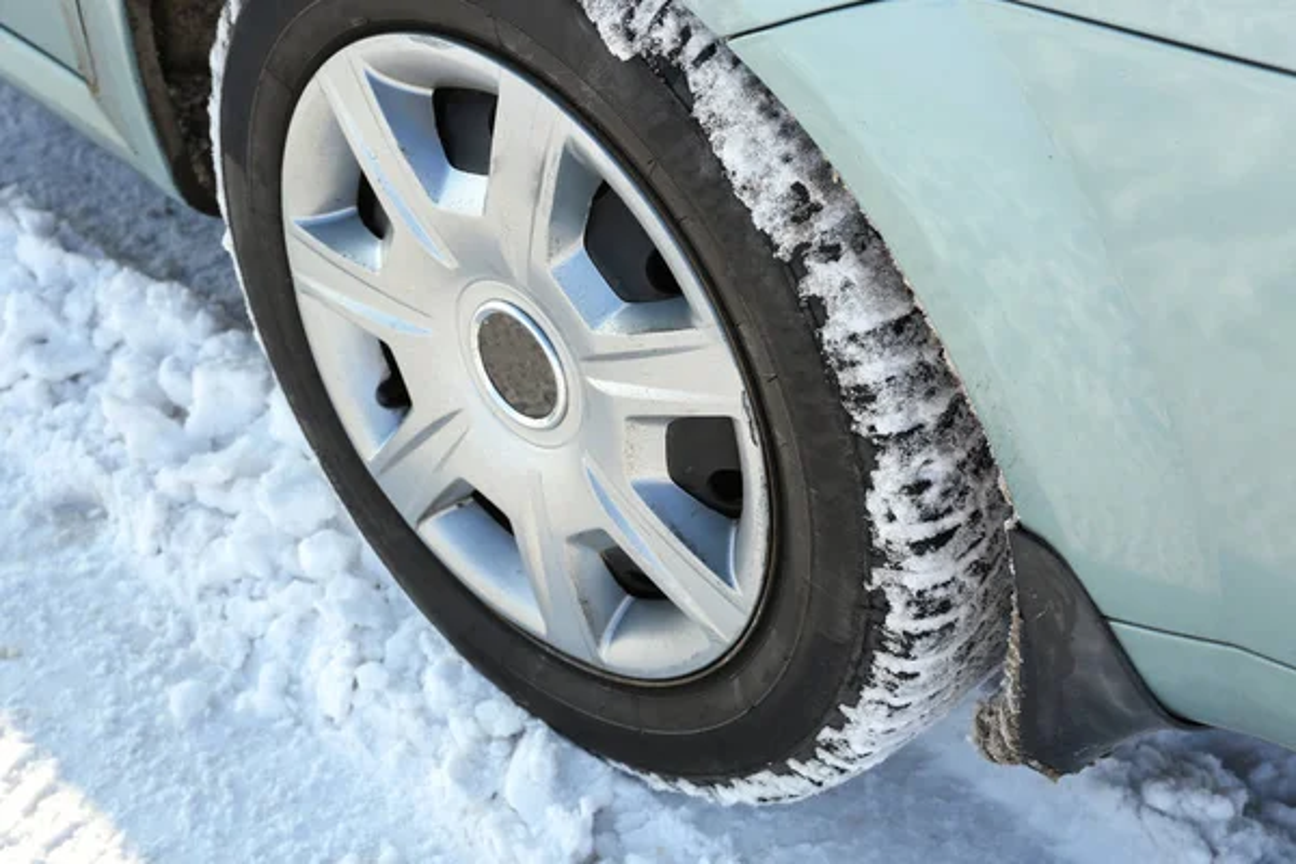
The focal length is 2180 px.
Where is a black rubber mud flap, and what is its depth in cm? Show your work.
Location: (1061, 675)
Edges: (1040, 538), (1076, 770)
Span in pixels = sqrt((1076 - 1040)**2 + (770 - 538)**2) = 235 px
Actual span ~ 11.7 cm
Distance from the camera = focal length * actual span / span in pixels = 2180 * 11.7 / 235 = 108.5 cm
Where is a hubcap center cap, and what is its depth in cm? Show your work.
Location: (519, 366)
Edges: (487, 303), (549, 426)
Span in pixels = sqrt((549 - 487)**2 + (426 - 303)**2) = 138 px
Actual span ~ 7.8 cm
Distance from the camera = focal length * actual span / span in pixels = 2180 * 7.8 / 138 = 123.2 cm
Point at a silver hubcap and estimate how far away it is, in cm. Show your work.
Location: (521, 355)
Edges: (344, 52), (703, 666)
Span in pixels = sqrt((703 - 344)**2 + (666 - 52)**2) = 711 px
Actual span ~ 40.1 cm
Distance from the camera = focal length * actual span / span in pixels = 2180 * 40.1 / 711 = 123.0 cm
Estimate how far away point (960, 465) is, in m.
1.082
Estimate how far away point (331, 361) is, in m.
1.354
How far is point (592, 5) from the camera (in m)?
1.077
